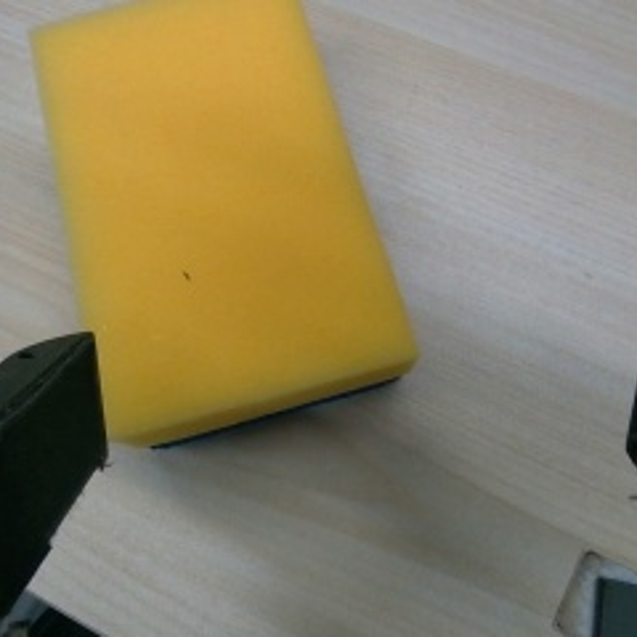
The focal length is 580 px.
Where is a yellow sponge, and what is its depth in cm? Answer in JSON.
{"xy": [242, 311], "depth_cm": 13.0}
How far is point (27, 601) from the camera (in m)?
0.143
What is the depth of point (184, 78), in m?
0.145
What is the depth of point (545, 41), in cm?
17.7
